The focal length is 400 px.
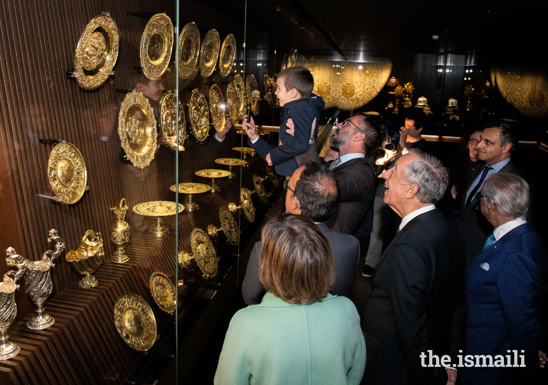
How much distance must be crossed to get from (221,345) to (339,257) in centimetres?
161

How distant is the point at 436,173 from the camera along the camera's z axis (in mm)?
1898

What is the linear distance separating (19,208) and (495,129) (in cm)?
339

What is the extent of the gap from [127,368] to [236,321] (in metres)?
0.97

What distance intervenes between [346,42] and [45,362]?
321 inches

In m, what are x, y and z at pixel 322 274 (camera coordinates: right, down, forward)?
(0.15, 0.25, 1.21)

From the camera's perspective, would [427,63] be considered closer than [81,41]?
No

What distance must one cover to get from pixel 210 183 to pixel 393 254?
1519 mm

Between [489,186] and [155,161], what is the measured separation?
183 cm

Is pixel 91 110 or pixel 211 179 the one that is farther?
pixel 211 179

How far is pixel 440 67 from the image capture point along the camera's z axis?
9.46 metres

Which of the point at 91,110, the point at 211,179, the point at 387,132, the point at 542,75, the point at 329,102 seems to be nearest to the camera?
the point at 91,110

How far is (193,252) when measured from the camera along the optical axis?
8.63ft

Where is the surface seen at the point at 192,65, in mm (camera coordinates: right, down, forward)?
(-530, -830, 2607)

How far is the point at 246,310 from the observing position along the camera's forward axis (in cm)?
116

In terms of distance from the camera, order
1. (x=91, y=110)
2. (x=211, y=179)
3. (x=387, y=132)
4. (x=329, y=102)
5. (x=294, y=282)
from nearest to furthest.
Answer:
(x=294, y=282)
(x=91, y=110)
(x=211, y=179)
(x=387, y=132)
(x=329, y=102)

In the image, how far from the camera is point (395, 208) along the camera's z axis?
6.67 ft

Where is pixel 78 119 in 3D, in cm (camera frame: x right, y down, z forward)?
(-89, -33, 181)

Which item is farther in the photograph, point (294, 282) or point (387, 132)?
point (387, 132)

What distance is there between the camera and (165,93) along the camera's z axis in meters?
2.10

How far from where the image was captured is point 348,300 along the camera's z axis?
4.28ft

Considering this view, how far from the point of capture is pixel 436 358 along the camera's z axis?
2039 mm

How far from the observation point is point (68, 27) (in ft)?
5.61
